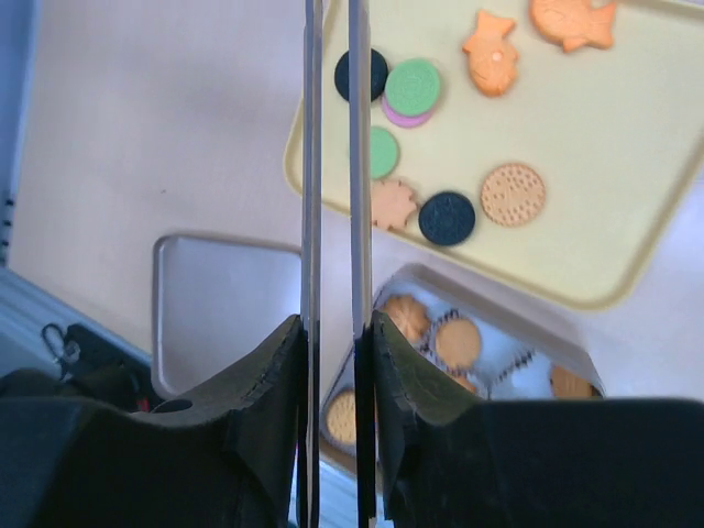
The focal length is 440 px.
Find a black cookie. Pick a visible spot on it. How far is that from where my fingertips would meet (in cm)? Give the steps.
Where the fingertips would meet: at (338, 323), depth ≈ 14.9 cm
Black cookie: at (446, 217), depth ≈ 35.5 cm
Ahead = object depth - fingertip depth = 35.5 - 14.9 = 20.6 cm
Right of the fingertips ≈ 8.0 cm
Down from the fingertips ≈ -6.0 cm
Distance = √(ahead² + right² + down²) = √(20.6² + 8.0² + (-6.0)²) = 22.9 cm
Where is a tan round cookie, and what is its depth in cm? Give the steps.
Location: (514, 189)
Edges: (481, 195), (545, 195)
Span in pixels = 545 - 481 = 64 px
Actual span ≈ 4.8 cm
Depth = focal length × actual span / span in pixels = 440 × 4.8 / 64 = 33.0 cm
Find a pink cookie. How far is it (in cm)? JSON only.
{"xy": [399, 120], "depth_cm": 35.8}
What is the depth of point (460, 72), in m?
0.344
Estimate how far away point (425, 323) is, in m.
0.374
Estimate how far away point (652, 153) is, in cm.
31.2
